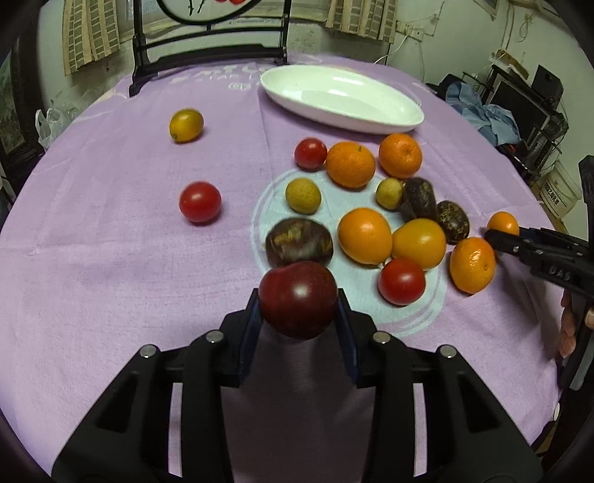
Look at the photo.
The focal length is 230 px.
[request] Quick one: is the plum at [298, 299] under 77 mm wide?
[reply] Yes
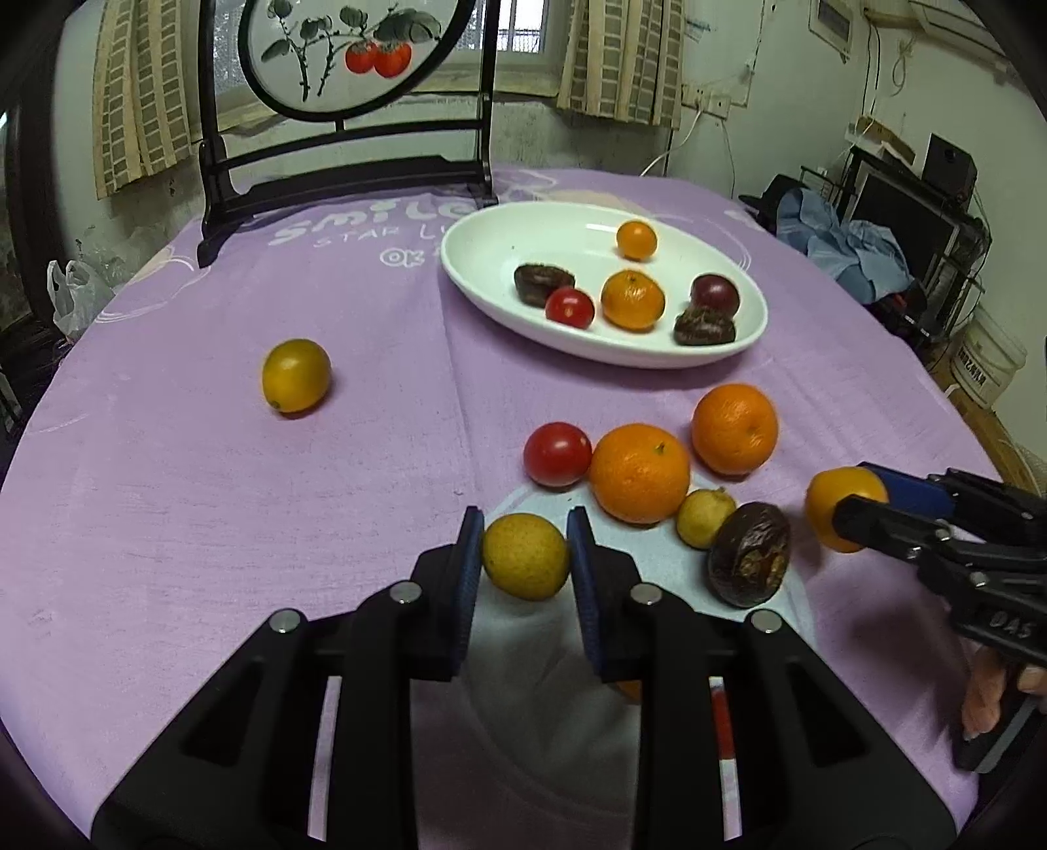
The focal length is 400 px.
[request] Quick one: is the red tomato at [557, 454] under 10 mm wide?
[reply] No
